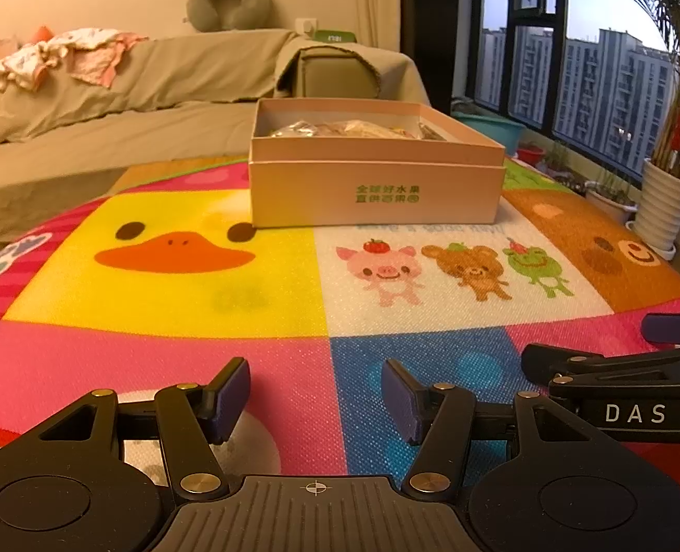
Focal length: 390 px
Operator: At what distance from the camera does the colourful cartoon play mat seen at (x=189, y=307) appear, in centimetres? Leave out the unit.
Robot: 20.2
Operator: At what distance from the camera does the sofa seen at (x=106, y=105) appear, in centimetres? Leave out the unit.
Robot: 115.9
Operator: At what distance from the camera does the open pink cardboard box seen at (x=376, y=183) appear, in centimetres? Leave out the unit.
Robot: 27.6
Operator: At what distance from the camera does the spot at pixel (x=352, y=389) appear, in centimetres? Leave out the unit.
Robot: 16.2
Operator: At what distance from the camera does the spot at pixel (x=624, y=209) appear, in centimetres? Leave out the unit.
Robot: 164.6
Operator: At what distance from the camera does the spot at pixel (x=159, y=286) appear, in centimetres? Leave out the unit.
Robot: 21.5
